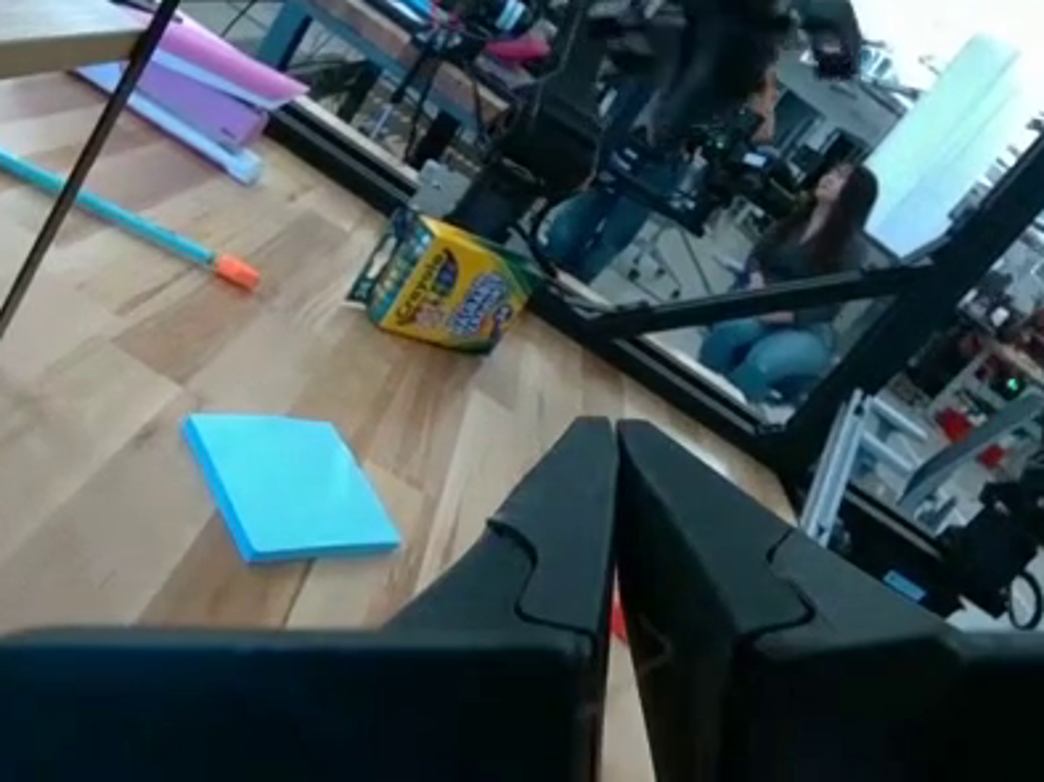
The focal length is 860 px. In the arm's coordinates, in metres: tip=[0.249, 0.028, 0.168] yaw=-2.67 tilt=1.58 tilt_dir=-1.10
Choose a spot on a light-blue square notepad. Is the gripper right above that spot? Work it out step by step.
Light-blue square notepad: pixel (298, 502)
Where the gripper would land: below the picture
Gap right in the picture ≈ -0.016 m
Gap up in the picture ≈ 0.217 m
Picture right, in the arm's axes = (cos(yaw), sin(yaw)) = (cos(-2.67), sin(-2.67)) = (-0.891, -0.454)
Picture up, in the arm's axes = (-sin(yaw), cos(yaw)) = (0.454, -0.891)
Move = gap right · picture right + gap up · picture up = -0.016 · (-0.891, -0.454) + 0.217 · (0.454, -0.891) = (0.113, -0.186) m
New position = tip + move = (0.249, 0.028) + (0.113, -0.186) = (0.362, -0.158) m
Length of the move = √(0.113² + (-0.186)²) = 0.218 m
Lined up (within 0.02 m)? 0.218 ≥ 0.02, so no
